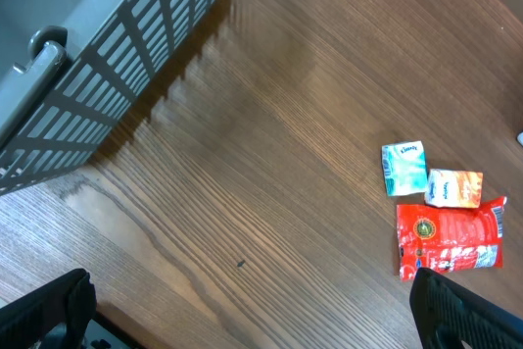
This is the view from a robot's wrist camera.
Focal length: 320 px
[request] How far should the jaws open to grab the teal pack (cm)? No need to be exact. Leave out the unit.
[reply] 6
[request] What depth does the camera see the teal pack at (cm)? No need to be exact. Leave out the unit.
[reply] 44
